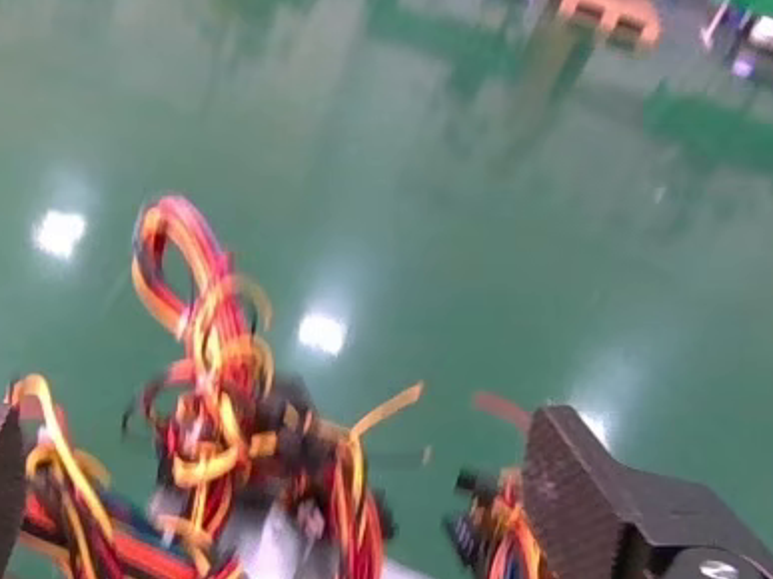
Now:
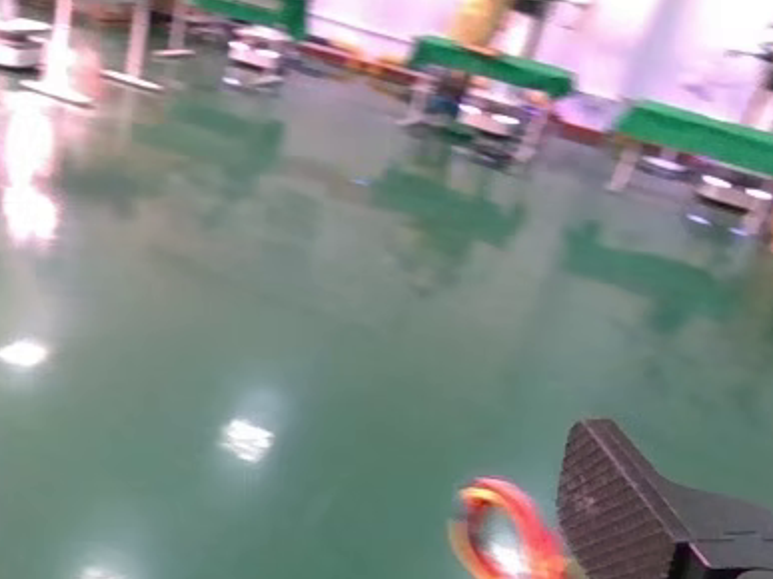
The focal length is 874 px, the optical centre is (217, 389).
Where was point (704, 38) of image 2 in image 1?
out of view
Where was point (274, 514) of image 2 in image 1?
[79, 302]
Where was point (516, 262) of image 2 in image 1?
[319, 27]
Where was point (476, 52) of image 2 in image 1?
out of view
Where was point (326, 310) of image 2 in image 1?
[123, 85]
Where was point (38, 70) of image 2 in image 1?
out of view
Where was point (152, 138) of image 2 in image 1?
out of view
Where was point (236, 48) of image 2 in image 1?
out of view
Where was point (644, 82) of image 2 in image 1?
out of view
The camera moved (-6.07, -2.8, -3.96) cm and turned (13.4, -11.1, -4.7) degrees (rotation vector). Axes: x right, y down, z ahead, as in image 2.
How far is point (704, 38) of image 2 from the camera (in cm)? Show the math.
Match in image 1: out of view, so can't triangulate
Depth by eye ≈ 570.2 cm
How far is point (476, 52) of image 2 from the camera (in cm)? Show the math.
Match in image 1: out of view, so can't triangulate
Depth by eye ≈ 546.0 cm
